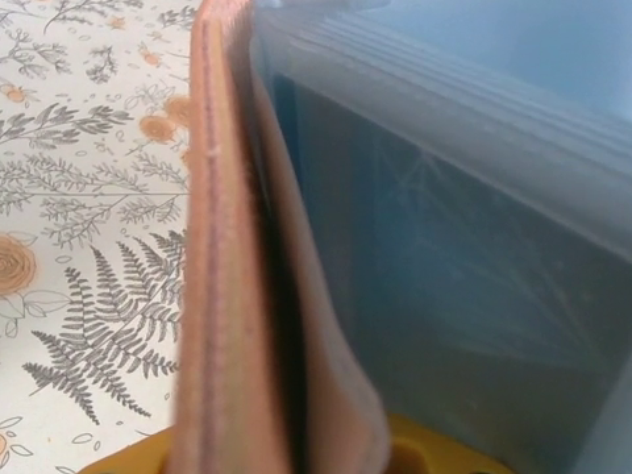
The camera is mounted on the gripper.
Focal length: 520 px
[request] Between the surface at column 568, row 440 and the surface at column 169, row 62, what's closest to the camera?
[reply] the surface at column 568, row 440
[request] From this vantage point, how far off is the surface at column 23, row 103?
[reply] 35.1 centimetres
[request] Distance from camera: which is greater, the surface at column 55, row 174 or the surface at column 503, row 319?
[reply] the surface at column 55, row 174
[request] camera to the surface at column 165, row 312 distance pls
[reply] 32.5 centimetres
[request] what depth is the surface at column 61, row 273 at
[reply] 30.0 centimetres
